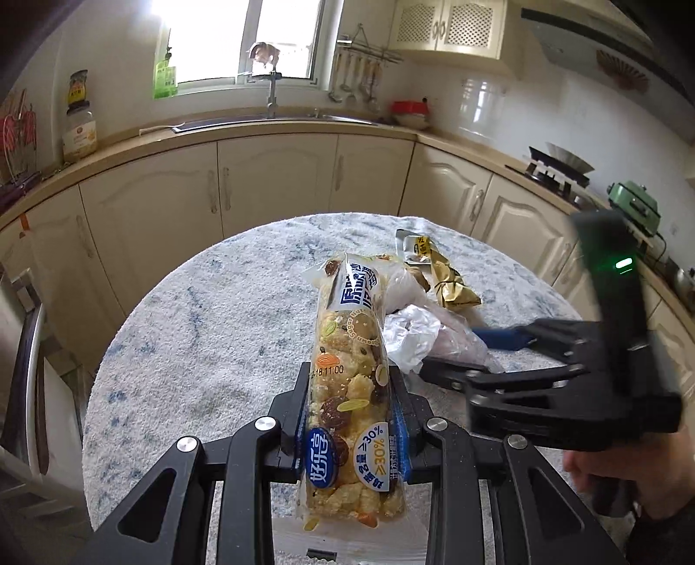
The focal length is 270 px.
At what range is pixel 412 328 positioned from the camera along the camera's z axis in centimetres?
17.4

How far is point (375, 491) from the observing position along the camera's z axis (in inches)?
2.89

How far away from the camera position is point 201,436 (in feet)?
0.454

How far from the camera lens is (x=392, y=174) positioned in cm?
109.7

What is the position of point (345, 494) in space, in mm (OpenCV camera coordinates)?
(-1, 62, 73)

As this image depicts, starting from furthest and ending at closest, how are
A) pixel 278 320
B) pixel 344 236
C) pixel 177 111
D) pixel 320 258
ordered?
pixel 177 111 > pixel 344 236 > pixel 320 258 > pixel 278 320

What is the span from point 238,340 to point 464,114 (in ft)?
5.911

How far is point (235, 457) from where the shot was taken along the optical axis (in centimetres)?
6.4

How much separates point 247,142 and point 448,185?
810 mm

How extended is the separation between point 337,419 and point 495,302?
26.7 centimetres

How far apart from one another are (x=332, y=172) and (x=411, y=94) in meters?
1.196

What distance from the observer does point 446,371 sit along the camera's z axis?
154mm

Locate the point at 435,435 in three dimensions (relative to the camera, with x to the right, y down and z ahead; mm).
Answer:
(26, 40, 74)

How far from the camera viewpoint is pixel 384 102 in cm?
138.4

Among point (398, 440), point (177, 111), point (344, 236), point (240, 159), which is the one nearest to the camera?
point (398, 440)

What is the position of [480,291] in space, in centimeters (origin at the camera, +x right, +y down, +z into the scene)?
(15.4, -1.6, 29.5)

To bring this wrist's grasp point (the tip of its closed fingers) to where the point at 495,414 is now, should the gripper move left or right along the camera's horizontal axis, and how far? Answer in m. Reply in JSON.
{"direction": "right", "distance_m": 0.071}

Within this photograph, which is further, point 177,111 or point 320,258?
point 177,111

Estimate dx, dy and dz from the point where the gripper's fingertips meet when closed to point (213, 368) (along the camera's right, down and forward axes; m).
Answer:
(-0.098, 0.012, 0.047)

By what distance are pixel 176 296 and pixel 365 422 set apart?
22.6 cm

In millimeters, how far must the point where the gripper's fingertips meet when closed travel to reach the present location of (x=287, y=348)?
86

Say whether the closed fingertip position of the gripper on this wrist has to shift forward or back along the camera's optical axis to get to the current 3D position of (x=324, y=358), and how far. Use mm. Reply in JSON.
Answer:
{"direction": "back", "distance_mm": 25}

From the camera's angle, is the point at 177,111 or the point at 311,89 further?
the point at 311,89

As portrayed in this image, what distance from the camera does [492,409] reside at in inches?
4.34

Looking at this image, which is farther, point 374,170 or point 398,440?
point 374,170

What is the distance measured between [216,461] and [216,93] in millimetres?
1384

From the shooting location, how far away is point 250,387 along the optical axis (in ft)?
0.566
